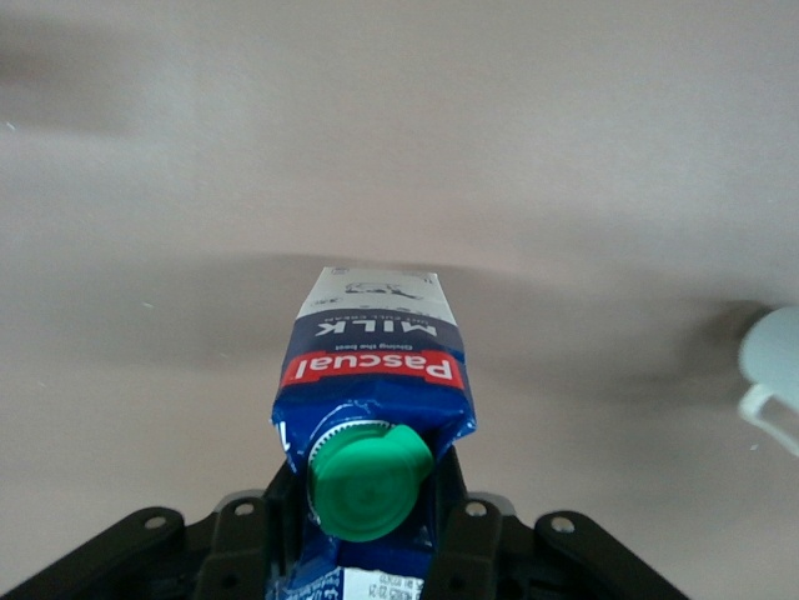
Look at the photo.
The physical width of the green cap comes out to 3.0 cm.
